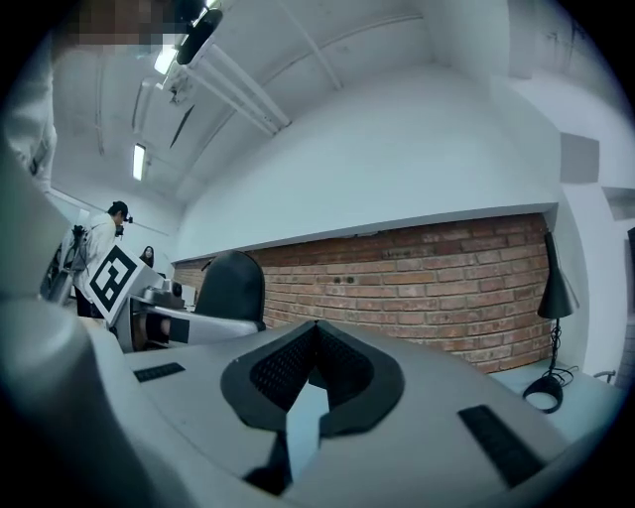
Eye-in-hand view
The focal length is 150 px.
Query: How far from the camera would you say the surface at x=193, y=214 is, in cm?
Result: 236.7 centimetres
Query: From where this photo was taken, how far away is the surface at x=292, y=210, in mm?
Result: 980 millimetres
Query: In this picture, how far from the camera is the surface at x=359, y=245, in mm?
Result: 782 millimetres
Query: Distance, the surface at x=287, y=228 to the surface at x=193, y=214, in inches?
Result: 104.5 inches
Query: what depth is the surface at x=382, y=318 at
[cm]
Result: 62.4 centimetres
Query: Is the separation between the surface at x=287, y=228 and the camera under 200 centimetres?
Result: Yes
